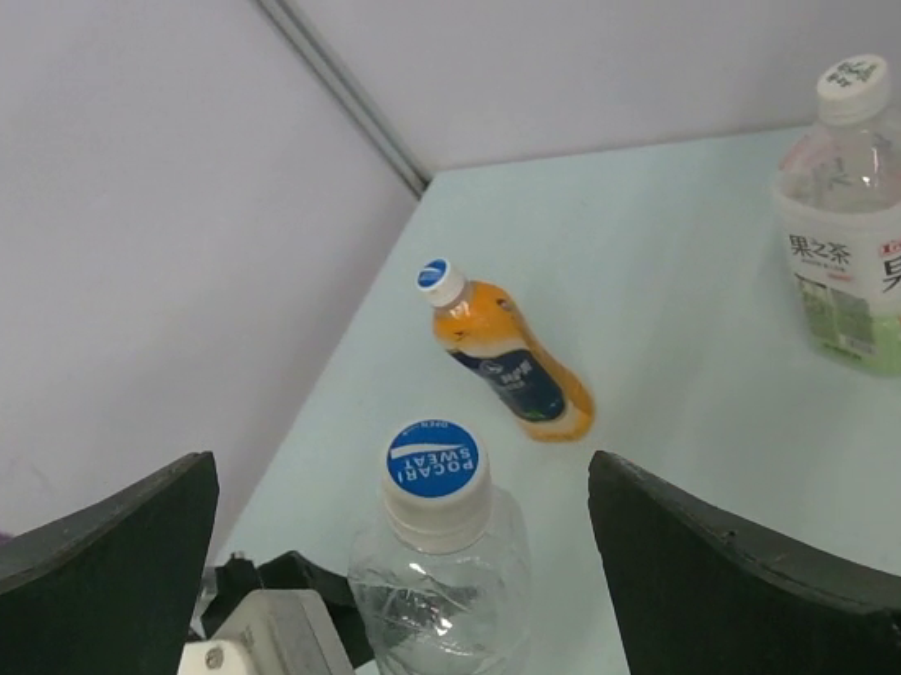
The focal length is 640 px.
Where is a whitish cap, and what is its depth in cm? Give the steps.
Position in the image: (855, 86)
Edge pixels: (851, 58), (856, 122)
Size in pixels = √((856 - 851)² + (122 - 58)²) = 64 px
Physical size ≈ 3.2 cm
Distance = focal length · physical size / size in pixels = 640 · 3.2 / 64 = 32.0 cm
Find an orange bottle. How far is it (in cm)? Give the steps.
Position in the image: (513, 369)
Edge pixels: (478, 376), (529, 327)
Size in pixels = √((529 - 478)² + (376 - 327)²) = 71 px
Physical size ≈ 5.3 cm
Distance = focal length · physical size / size in pixels = 640 · 5.3 / 71 = 47.8 cm
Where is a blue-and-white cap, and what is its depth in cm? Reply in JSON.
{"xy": [439, 279], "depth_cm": 44.2}
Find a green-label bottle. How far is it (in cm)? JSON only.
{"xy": [857, 246], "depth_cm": 35.1}
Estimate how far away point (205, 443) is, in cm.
82.8
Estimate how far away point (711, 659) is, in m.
0.089
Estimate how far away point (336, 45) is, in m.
0.806
